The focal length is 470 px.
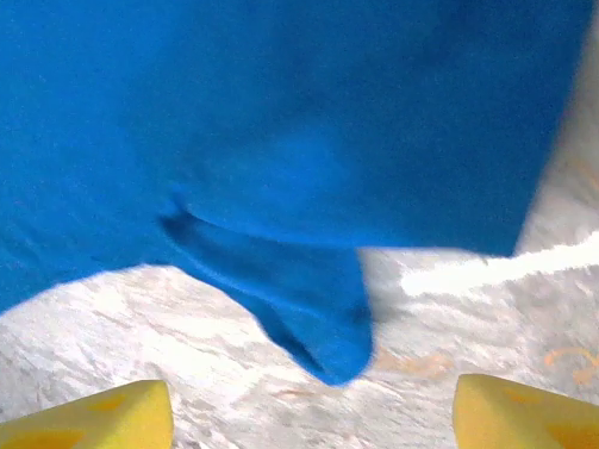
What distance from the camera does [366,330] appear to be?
174 mm

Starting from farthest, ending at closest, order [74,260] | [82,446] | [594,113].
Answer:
[74,260] → [594,113] → [82,446]

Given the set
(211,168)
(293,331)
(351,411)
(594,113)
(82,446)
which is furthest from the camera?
(351,411)

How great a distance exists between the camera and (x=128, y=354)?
0.336 m

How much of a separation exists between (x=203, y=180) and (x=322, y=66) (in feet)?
0.215

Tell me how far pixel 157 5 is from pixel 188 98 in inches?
1.39

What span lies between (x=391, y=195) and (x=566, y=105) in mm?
50

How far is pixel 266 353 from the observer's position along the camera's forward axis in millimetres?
238

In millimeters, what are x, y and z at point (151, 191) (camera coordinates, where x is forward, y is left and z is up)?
(226, 71, 16)

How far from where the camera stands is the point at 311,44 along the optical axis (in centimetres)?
14.1

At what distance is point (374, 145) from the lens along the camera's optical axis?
132 mm

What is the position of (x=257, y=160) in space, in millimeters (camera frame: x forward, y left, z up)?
(155, 14, 21)

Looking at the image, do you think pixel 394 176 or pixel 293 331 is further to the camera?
pixel 293 331

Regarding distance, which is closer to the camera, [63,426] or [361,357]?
[63,426]

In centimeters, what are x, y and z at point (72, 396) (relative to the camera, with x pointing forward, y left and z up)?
(45.9, 22.4, -16.9)

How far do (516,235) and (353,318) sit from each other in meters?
0.071

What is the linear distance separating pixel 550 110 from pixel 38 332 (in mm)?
460

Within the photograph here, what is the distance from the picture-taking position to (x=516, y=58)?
0.357 feet

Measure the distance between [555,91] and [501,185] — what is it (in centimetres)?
2.5

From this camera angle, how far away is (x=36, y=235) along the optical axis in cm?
33.0

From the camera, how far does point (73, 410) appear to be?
0.078 m

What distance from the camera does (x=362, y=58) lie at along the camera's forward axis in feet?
0.424

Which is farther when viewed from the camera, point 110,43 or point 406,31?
point 110,43
